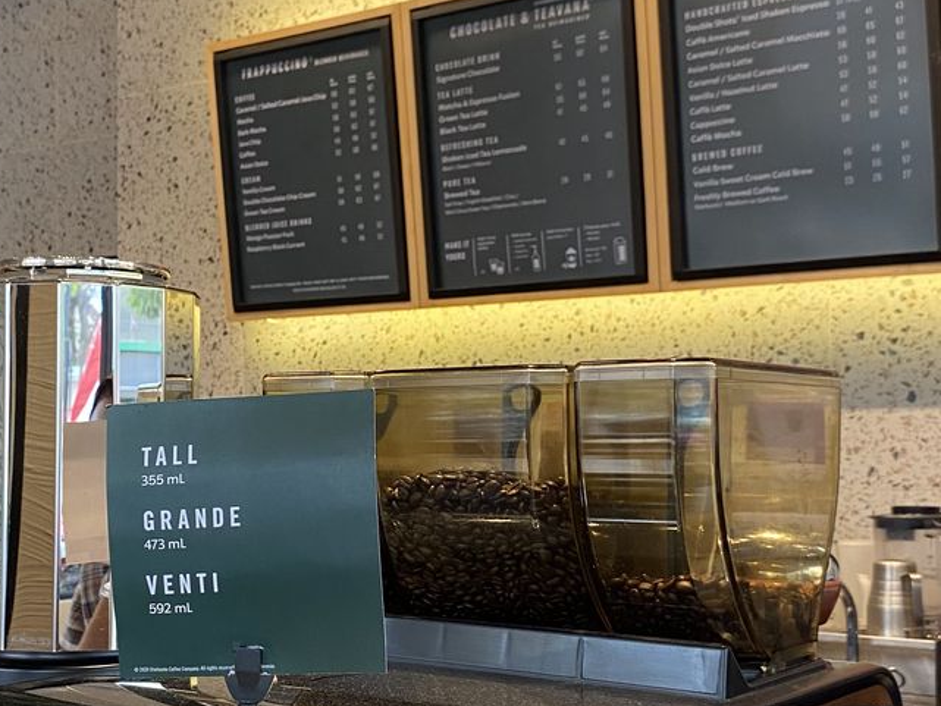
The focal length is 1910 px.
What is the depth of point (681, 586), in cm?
111.3
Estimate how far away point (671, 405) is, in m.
1.10
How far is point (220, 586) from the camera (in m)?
0.90
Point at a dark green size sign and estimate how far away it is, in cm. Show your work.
Pixel: (245, 533)
Opposite edges: (209, 399), (284, 672)
Apparent span = sqrt((284 - 209)^2 + (672 - 399)^2) = 283 px
Actual span ≈ 13.2 cm
Depth = focal length * actual span / apparent span = 1910 * 13.2 / 283 = 89.1 cm
